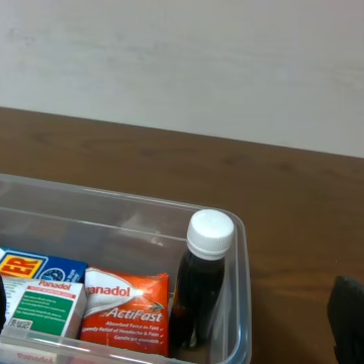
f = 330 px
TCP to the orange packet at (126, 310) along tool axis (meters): 0.103
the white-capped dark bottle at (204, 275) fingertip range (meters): 0.127
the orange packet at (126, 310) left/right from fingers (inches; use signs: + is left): 1.1
